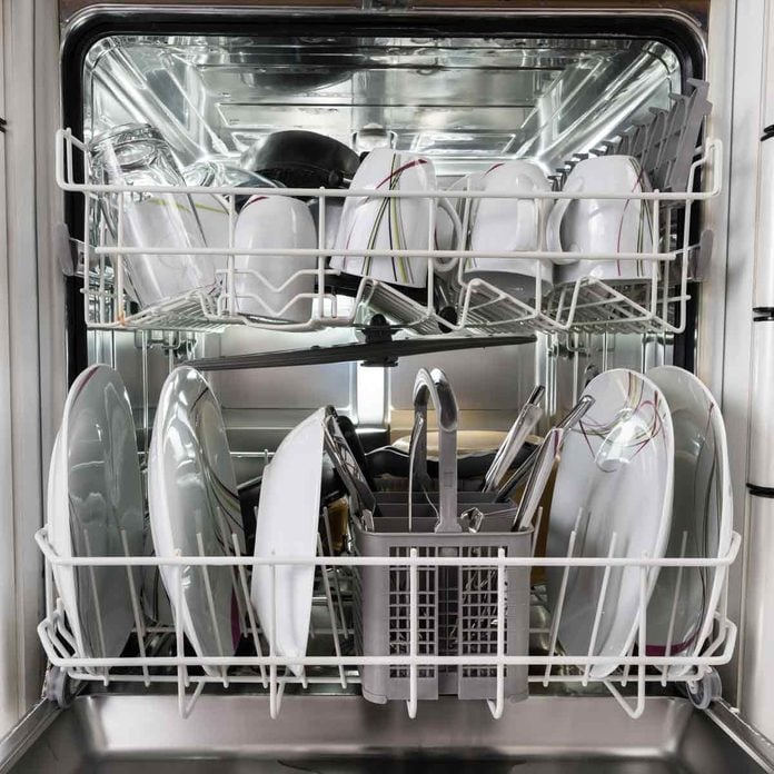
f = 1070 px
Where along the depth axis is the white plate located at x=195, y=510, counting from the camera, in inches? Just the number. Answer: 33.5
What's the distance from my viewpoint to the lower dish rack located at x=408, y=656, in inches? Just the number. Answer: 30.0
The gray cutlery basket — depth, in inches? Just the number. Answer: 31.6
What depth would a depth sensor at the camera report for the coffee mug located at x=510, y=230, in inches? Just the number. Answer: 32.1
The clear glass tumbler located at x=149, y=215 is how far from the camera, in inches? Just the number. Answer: 33.1
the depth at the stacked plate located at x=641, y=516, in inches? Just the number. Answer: 32.6
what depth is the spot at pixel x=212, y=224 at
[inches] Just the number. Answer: 34.8
